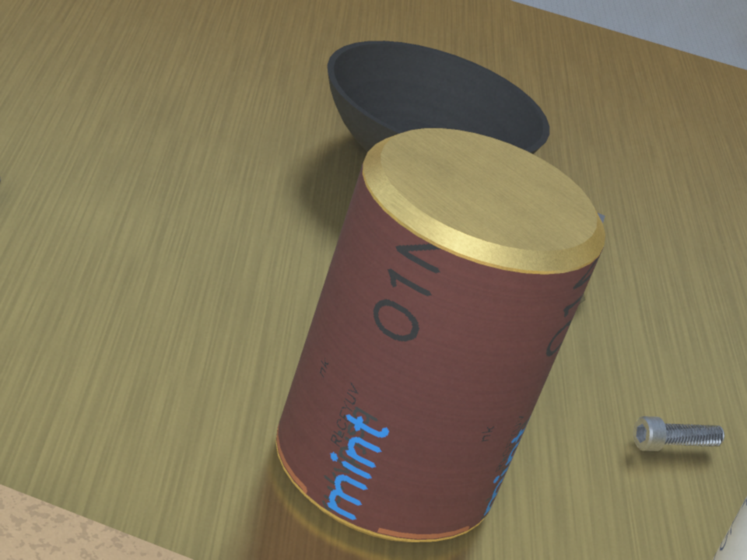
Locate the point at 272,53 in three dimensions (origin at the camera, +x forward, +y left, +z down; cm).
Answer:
(74.9, 4.9, -11.1)

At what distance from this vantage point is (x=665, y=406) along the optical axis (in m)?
0.584

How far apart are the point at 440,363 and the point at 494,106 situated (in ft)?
1.010

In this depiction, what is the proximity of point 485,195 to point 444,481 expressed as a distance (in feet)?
0.286

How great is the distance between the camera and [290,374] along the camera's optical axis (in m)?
0.532

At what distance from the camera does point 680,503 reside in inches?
21.02

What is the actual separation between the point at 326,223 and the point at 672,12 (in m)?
3.402

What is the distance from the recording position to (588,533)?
50.5cm

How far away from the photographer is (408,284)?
42.6cm

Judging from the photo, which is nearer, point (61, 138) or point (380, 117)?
point (61, 138)

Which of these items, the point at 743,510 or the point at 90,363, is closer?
the point at 743,510

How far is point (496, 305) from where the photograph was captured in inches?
16.68

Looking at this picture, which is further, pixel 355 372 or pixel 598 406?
pixel 598 406

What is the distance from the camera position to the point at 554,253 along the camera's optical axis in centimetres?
42.4

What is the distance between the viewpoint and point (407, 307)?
0.429 meters

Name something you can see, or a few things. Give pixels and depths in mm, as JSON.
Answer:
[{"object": "can", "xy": [435, 332], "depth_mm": 429}]

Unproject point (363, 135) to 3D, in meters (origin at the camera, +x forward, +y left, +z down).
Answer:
(0.659, 0.004, -0.062)

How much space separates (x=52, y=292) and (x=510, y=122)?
263 mm
